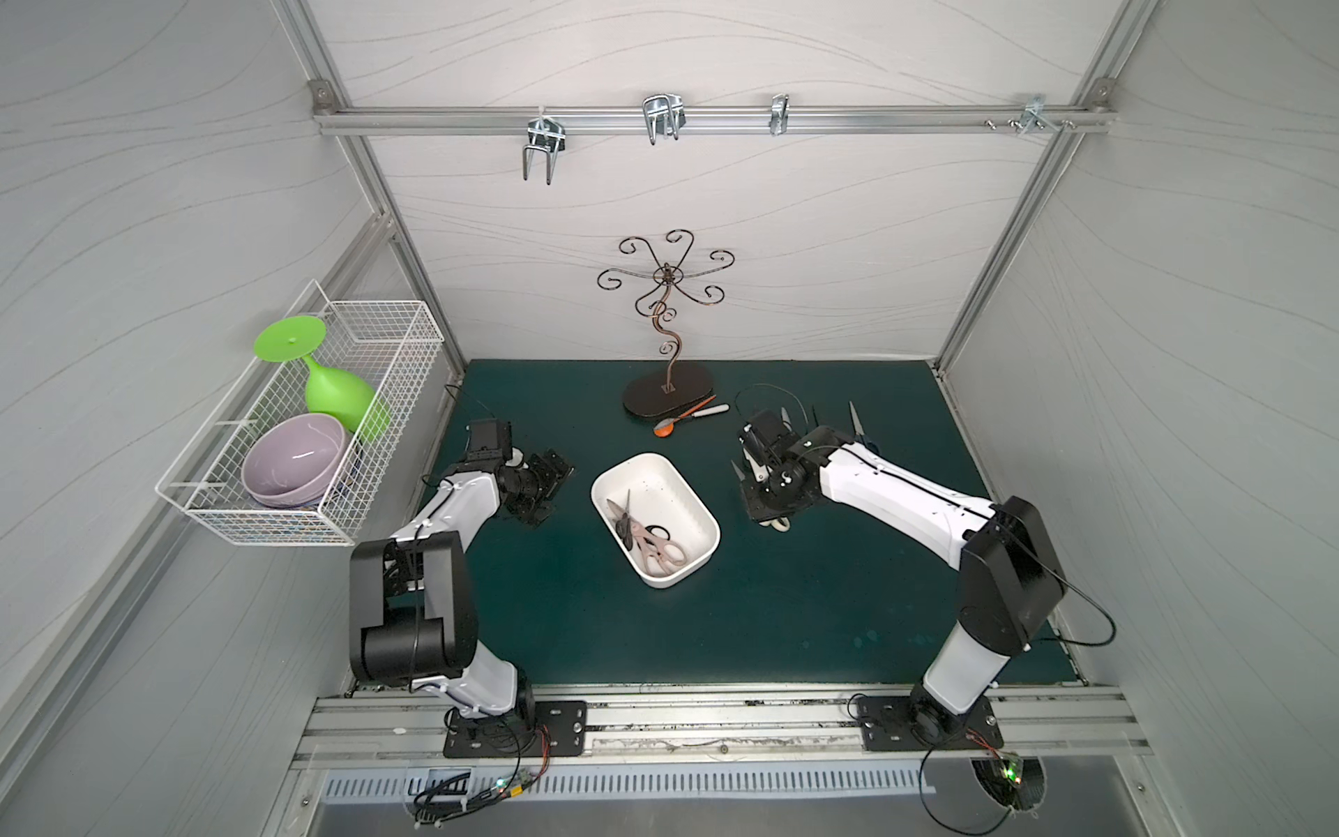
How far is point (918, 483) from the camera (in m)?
0.549
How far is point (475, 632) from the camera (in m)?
0.504
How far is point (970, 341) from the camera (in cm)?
118.3
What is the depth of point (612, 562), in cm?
88.5
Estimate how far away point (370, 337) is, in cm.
82.1
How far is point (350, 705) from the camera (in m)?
0.788
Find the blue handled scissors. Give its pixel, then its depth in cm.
(858, 428), 111.5 cm
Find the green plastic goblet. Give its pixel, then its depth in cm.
(348, 397), 64.2 cm
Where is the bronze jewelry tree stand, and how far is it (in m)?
(675, 390), 1.165 m
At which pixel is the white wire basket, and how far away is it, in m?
(300, 443), 0.624 m
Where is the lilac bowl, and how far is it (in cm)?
(293, 458), 62.8 cm
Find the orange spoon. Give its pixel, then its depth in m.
(663, 428), 1.113 m
